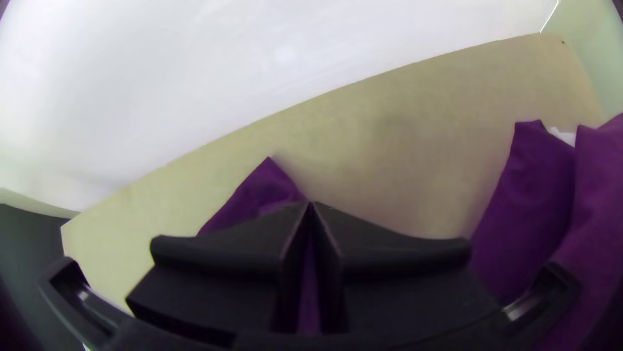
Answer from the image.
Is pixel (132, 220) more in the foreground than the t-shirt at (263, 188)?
No.
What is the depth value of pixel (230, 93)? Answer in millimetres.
~270 millimetres.
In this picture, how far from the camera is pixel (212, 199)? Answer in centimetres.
~16.8 centimetres.
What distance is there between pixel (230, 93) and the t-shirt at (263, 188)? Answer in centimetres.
~17.2 centimetres.
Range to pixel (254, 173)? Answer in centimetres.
~15.5 centimetres.
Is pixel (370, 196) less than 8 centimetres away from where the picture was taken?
No.
